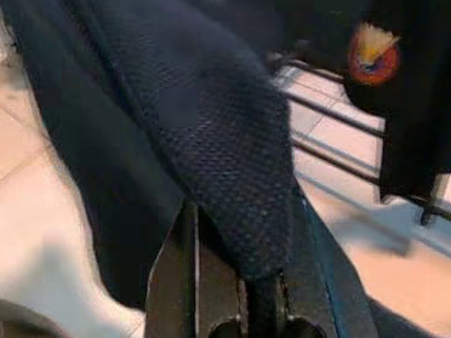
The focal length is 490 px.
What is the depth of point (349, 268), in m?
0.073
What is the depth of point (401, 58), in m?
0.544
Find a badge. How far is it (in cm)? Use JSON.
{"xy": [374, 52], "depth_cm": 55.3}
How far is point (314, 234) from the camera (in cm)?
7.4
